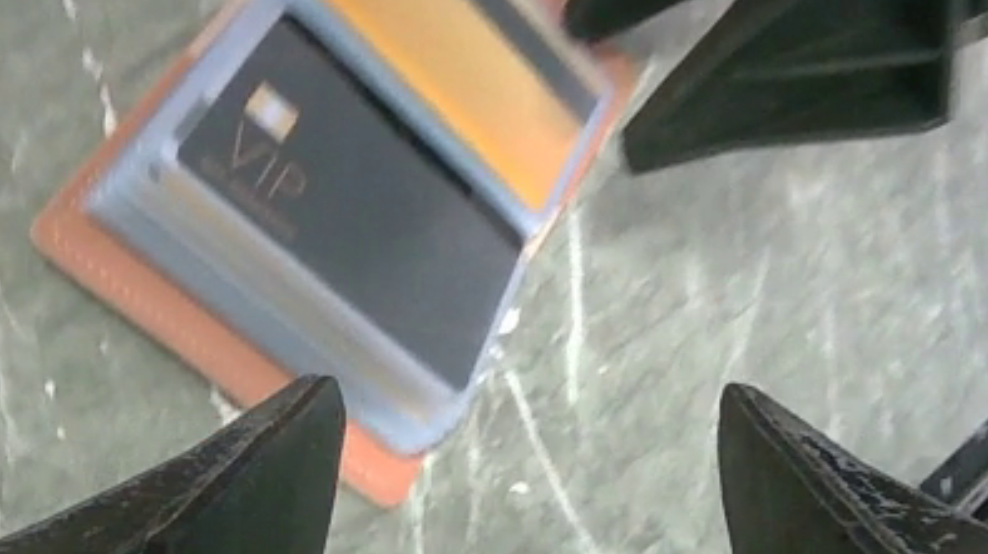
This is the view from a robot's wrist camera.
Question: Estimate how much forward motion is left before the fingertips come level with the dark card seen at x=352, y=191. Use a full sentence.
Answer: The axial distance from the jaws to the dark card seen at x=352, y=191 is 3.1 inches.

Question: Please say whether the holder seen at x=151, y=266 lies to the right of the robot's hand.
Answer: no

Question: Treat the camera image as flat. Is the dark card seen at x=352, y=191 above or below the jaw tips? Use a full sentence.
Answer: In the camera image, the dark card seen at x=352, y=191 is above the jaw tips.

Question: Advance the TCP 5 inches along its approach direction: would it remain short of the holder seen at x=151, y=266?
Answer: no

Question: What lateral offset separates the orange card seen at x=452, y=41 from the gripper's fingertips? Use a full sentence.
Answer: Centering the tool tip on the orange card seen at x=452, y=41 calls for a sideways translation of 1.0 inches to the left.

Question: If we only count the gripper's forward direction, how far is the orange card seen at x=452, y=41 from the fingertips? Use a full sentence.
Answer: Measured along the approach axis, the fingertips are short of the orange card seen at x=452, y=41 by 5.3 inches.

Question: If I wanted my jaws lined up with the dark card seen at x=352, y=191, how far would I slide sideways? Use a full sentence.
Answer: Measured sideways from the fingers, the position of the dark card seen at x=352, y=191 is 1.8 inches to the left.

